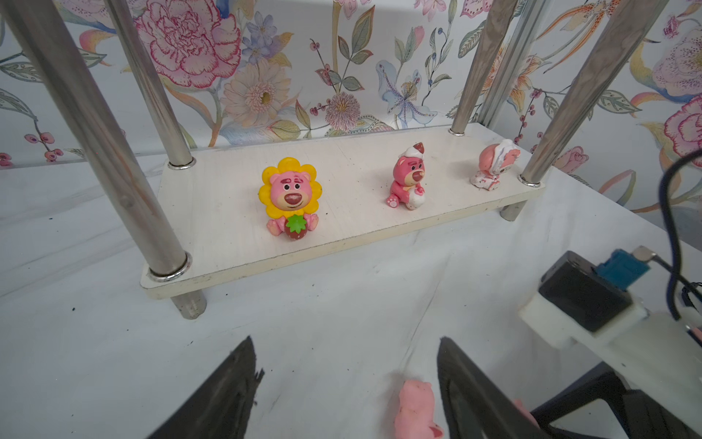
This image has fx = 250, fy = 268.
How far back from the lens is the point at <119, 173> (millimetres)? 144
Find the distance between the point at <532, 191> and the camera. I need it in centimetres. 35.4
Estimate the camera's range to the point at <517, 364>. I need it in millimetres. 242
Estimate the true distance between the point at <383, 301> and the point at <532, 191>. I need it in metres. 0.269
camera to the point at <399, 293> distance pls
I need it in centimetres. 28.6
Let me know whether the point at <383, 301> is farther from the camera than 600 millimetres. No.
